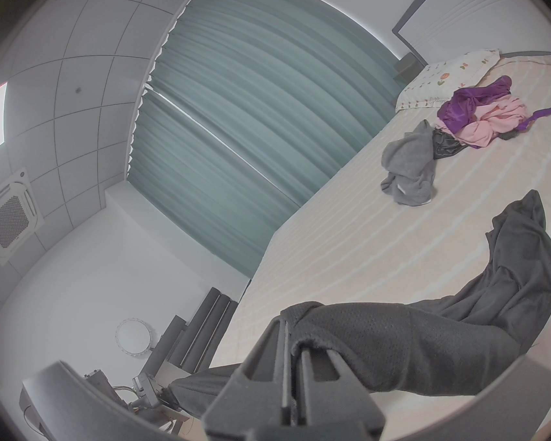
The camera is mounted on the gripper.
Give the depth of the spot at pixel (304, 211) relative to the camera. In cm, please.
127.8
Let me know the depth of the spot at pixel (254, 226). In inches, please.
83.3
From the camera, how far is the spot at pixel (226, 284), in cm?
247.7
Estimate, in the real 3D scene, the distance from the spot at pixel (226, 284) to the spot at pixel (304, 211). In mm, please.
1888
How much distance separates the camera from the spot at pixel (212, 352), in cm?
170.7
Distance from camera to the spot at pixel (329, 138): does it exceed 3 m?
nope
